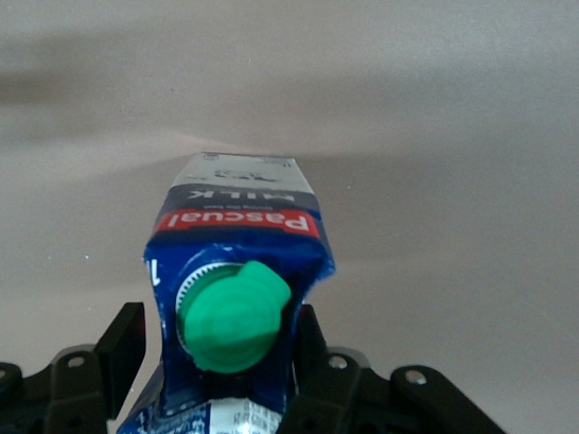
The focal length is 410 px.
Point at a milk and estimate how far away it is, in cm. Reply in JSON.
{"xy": [234, 290], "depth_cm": 10.8}
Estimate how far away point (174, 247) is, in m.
0.117
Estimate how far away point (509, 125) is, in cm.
30.3
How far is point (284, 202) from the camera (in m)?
0.152
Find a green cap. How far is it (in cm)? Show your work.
Position in the image: (230, 314)
Endpoints: (194, 359), (276, 274)
Size in the image = sqrt((276 - 194)^2 + (359 - 274)^2) = 118 px
Real size ≈ 3.2 cm
Depth = focal length * real size / size in the image = 410 * 3.2 / 118 = 11.1 cm
